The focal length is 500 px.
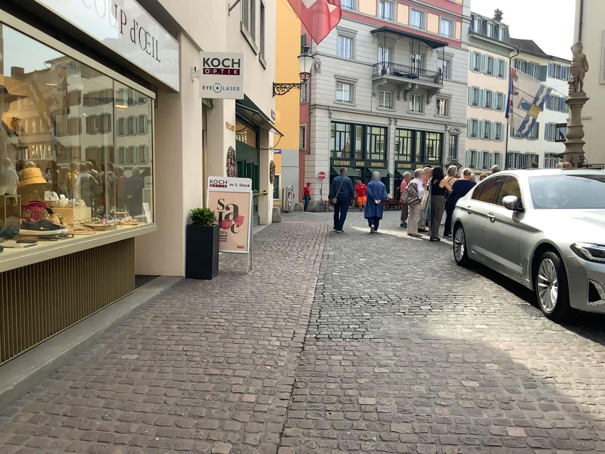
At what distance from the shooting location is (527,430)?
2.63 meters

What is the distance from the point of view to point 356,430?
273 centimetres

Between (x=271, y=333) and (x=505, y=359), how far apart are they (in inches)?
74.4

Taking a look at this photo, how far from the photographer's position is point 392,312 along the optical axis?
4.96m

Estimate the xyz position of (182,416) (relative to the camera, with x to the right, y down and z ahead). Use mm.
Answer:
(-655, 1070, 2848)

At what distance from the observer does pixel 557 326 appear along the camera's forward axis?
442 centimetres

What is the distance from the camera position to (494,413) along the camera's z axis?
282 centimetres

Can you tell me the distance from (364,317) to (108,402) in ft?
8.42

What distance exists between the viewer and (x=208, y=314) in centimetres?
488

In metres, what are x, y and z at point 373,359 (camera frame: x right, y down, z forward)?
(0.56, 0.98, 3.74)

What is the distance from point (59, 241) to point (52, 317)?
2.03ft

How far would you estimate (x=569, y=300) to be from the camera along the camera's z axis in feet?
14.3

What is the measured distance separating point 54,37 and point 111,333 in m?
2.34

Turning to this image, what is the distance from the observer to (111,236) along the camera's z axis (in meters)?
4.22

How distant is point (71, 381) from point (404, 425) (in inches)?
83.8

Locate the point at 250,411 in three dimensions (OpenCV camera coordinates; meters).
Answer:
(-0.28, 1.08, 2.95)

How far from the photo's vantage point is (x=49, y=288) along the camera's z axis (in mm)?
3674
